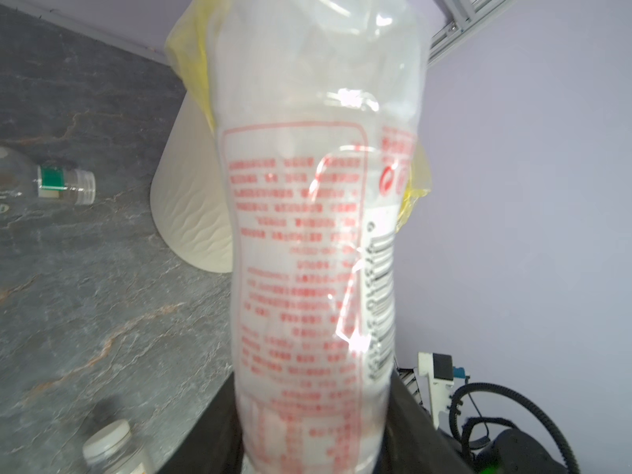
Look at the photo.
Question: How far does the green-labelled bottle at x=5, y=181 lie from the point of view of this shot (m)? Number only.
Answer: 0.264

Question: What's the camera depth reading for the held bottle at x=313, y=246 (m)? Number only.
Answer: 0.057

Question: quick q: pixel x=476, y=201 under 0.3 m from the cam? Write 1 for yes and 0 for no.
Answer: 0

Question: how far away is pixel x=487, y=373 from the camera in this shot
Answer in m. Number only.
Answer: 0.630

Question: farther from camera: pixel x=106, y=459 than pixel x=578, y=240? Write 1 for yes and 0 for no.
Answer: 0

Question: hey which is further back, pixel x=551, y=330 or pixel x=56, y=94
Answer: pixel x=551, y=330

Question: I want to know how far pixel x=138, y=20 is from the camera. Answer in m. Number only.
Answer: 0.432

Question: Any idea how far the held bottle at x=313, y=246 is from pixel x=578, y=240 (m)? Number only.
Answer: 0.670

